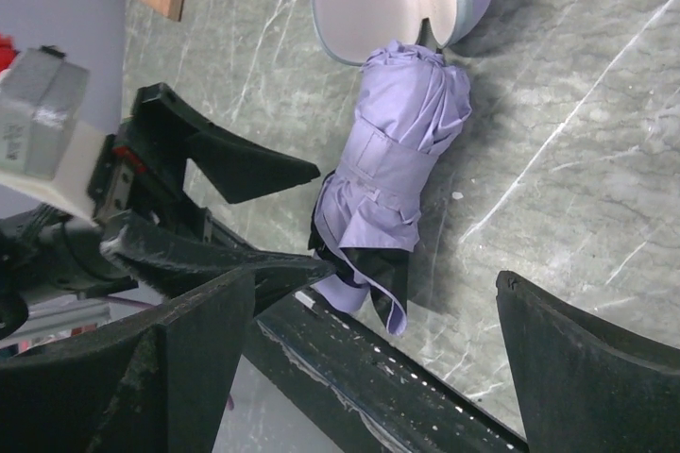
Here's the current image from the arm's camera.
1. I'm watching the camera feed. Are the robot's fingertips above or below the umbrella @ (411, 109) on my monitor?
In the photo, the robot's fingertips are below the umbrella @ (411, 109).
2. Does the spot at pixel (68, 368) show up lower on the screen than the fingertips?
Yes.
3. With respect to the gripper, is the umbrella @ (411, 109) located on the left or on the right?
Easy: right.
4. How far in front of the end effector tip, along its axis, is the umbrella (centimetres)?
Something like 11.8 cm.
